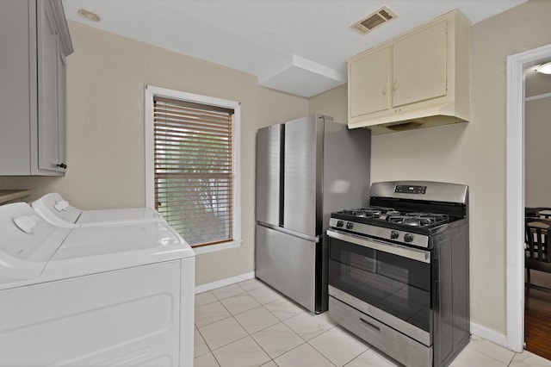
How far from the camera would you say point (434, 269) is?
5.28ft

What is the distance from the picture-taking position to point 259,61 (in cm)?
282

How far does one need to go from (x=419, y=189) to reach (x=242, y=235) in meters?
1.99

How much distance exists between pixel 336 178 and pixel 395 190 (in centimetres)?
58

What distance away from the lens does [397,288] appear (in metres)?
1.78

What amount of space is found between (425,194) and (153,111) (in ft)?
8.68

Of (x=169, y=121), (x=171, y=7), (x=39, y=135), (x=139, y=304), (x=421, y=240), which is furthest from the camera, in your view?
(x=169, y=121)

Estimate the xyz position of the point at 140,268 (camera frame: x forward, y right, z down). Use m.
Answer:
(1.01, -0.52, 0.33)

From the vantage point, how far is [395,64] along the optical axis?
86.4 inches

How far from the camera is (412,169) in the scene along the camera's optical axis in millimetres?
2443

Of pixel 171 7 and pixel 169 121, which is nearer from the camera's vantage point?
pixel 171 7

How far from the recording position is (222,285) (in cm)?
301

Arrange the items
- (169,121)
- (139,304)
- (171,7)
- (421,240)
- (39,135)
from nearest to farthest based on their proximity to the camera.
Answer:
(139,304) → (39,135) → (421,240) → (171,7) → (169,121)

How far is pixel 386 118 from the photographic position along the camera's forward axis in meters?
2.24

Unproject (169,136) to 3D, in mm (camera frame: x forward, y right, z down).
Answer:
(2674, -1094, -483)

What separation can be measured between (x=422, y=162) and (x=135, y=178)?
2.67m

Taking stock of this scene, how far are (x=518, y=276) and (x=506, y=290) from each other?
0.47 ft

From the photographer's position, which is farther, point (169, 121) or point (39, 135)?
point (169, 121)

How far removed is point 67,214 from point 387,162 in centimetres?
271

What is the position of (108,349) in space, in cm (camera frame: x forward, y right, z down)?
(95, -61, 60)

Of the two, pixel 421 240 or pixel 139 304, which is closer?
pixel 139 304

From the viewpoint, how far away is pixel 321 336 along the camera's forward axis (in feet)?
6.91

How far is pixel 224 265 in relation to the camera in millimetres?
3029
